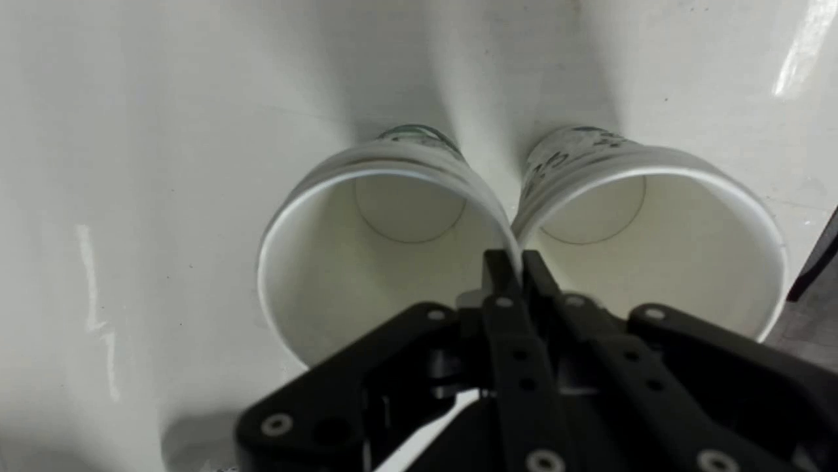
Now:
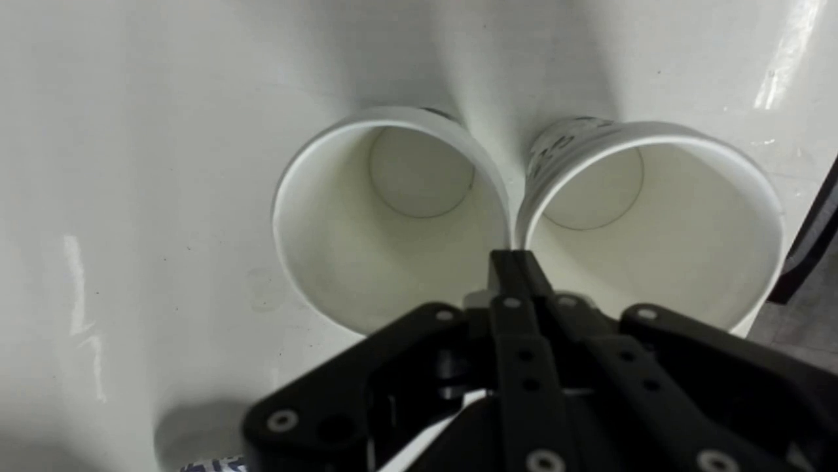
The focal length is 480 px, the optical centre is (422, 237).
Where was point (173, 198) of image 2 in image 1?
[173, 218]
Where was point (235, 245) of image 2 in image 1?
[235, 265]
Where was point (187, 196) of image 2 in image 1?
[187, 216]
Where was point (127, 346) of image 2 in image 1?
[132, 359]
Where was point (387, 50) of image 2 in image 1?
[387, 74]
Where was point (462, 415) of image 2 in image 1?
on the gripper
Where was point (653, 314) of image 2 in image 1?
on the gripper
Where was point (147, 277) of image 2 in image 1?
[149, 294]
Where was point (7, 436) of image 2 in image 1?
[18, 441]
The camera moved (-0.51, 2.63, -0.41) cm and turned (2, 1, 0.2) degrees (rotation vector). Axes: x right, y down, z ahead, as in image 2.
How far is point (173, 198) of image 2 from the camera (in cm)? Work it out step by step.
Match in image 1: (173, 218)
Lens distortion: small
With the camera's turn undone = (173, 218) rotated by (-2, -1, -0.2) degrees = (162, 236)
Disparity in y = 236 - 198 = 38 px
Pixels from centre = 236 - 237 = -1 px
Depth = (focal length · move down - pixels from centre · move ahead) / disparity = (480 · 2.63 - (-1) · (-0.41)) / 38 = (1262.4 - 0.41) / 38 = 1261.99 / 38 = 33.2 cm
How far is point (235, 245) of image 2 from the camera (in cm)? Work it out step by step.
Match in image 1: (235, 265)
Lens distortion: small
With the camera's turn undone = (235, 265) rotated by (-2, -1, -0.2) degrees = (225, 283)
Disparity in y = 283 - 245 = 38 px
Pixels from centre = 283 - 237 = 46 px
Depth = (focal length · move down - pixels from centre · move ahead) / disparity = (480 · 2.63 - 46 · (-0.41)) / 38 = (1262.4 - (-18.86)) / 38 = 1281.26 / 38 = 33.7 cm
